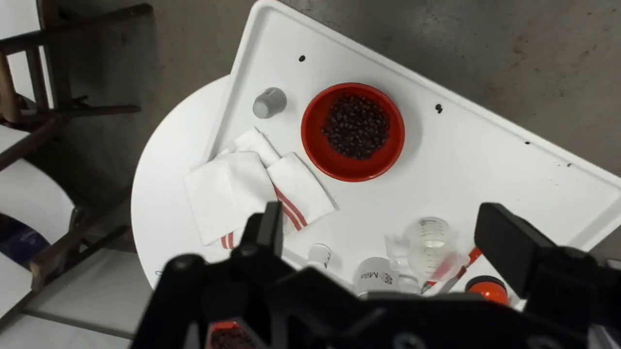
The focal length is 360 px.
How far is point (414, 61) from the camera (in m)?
1.252
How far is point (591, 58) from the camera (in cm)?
111.3
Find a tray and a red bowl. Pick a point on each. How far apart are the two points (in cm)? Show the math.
Tray: pixel (475, 160), depth ≈ 58.3 cm
Red bowl: pixel (350, 170), depth ≈ 60.5 cm
Offset across the image ≈ 20.3 cm
Depth offset = 60.5 - 58.3 = 2.2 cm
Total distance = √(offset across the image² + depth offset²) = √(20.3² + 2.2²) = 20.4 cm
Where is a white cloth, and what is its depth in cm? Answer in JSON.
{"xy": [246, 178], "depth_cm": 64.8}
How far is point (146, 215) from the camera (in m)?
0.842
